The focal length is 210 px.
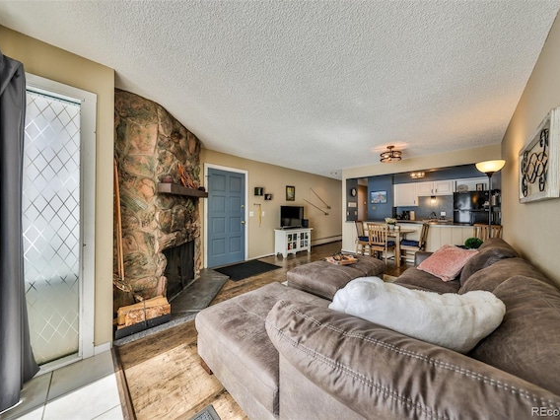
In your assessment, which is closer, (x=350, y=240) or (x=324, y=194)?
(x=350, y=240)

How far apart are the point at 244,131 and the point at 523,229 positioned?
3.28m

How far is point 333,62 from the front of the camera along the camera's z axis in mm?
1649

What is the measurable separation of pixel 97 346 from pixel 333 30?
2915 mm

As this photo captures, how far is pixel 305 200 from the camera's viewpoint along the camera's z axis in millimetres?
6254

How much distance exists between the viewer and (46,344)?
1.58 meters

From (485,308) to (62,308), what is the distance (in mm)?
2603

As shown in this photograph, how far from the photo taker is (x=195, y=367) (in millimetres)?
1597

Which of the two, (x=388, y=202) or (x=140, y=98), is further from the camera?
(x=388, y=202)

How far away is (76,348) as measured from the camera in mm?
1677

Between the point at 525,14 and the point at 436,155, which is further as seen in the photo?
the point at 436,155

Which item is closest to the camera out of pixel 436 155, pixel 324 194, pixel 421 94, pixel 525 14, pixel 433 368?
pixel 433 368

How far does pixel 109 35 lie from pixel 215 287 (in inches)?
113

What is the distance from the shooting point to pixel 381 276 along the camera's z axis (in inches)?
117

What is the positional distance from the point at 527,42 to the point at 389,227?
10.6 feet

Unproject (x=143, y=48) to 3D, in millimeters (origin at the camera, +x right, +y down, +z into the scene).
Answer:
(-1005, -1187, 1564)

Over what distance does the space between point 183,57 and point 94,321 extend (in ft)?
7.24

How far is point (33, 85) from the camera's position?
1495 millimetres

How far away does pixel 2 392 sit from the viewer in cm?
122

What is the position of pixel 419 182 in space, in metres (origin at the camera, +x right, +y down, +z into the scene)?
(3.84, -0.75, 5.85)

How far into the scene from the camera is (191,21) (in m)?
1.32

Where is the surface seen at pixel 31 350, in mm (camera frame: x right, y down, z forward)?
(-1698, 957, 1452)

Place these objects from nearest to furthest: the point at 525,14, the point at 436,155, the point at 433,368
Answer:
the point at 433,368, the point at 525,14, the point at 436,155
